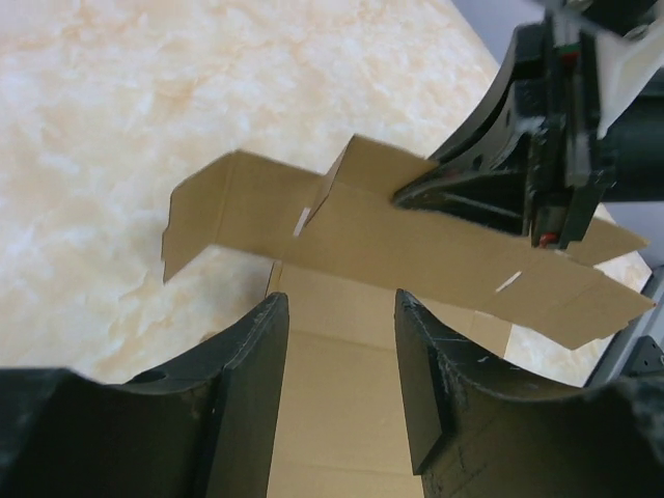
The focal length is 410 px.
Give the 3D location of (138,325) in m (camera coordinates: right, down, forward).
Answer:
(-0.131, 0.050, 0.266)

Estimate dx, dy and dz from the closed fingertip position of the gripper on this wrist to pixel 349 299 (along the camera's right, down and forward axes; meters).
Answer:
(0.008, 0.020, 0.173)

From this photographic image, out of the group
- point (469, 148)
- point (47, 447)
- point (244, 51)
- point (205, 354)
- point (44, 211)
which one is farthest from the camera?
point (244, 51)

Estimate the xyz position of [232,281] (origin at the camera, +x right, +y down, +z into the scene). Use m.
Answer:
(-0.079, 0.024, 0.308)

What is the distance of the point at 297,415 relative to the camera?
0.29 metres

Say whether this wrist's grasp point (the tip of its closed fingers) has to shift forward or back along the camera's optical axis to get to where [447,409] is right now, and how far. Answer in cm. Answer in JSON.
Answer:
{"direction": "back", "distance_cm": 7.5}

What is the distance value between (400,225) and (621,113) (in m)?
0.14

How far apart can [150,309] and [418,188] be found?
0.635 feet

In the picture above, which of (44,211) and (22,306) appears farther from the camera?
(44,211)

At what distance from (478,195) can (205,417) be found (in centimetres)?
19.2

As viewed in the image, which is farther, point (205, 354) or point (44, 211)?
point (44, 211)

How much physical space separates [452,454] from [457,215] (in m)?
0.18

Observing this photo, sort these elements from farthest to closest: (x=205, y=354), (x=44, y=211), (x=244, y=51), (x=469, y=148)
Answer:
(x=244, y=51)
(x=44, y=211)
(x=469, y=148)
(x=205, y=354)

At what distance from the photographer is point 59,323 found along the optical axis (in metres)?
0.25

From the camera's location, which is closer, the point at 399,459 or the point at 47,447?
the point at 47,447

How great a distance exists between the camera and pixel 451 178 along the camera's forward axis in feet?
0.67

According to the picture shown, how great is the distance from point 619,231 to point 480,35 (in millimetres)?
581

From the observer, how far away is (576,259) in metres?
0.29

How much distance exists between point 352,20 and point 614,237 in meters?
0.42

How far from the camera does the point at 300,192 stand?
0.844ft

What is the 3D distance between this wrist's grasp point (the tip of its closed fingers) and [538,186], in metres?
0.10

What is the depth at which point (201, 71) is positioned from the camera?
0.38 meters

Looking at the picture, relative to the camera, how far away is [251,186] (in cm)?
25.3

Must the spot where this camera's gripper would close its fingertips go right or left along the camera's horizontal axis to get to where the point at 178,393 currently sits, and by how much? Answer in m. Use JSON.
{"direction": "left", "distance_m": 0.022}

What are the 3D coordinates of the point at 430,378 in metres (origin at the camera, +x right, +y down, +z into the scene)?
(0.020, 0.028, 0.087)

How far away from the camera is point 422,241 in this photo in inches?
11.06

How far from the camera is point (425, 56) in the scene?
1.863 ft
